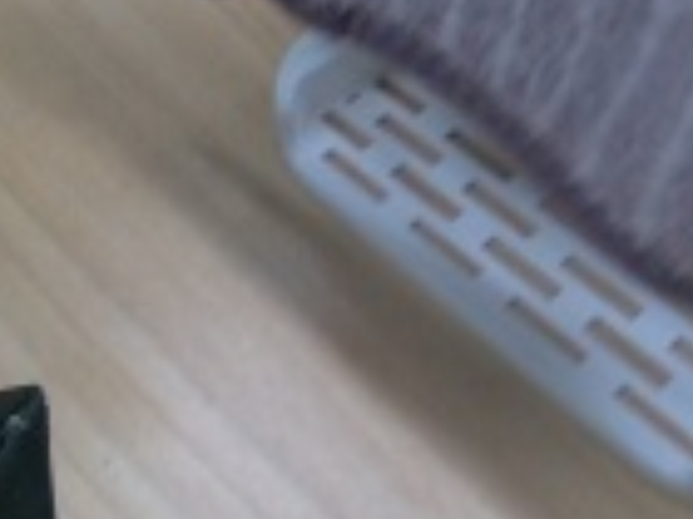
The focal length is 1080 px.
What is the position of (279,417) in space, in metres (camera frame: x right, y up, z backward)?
(-0.014, -0.034, -0.226)

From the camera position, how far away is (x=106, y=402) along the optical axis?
0.23 m

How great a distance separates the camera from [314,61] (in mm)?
275

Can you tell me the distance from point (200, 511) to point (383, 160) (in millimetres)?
102

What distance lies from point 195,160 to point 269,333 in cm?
5.9

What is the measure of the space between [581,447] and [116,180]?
0.13 m

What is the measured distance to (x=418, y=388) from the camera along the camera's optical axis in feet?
0.75

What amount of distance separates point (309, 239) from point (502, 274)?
0.153ft

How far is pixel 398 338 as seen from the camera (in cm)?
23.7

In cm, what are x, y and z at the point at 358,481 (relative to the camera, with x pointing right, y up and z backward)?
(0.3, -4.5, -21.5)

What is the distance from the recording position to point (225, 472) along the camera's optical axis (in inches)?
8.61

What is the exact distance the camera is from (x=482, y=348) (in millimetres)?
234

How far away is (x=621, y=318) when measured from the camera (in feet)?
0.77

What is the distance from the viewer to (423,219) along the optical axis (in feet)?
0.84

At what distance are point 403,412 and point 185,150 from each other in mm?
96

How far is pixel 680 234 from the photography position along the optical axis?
167 mm

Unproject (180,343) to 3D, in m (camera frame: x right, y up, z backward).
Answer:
(-0.037, -0.019, -0.240)

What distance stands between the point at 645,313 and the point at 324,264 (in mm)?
74
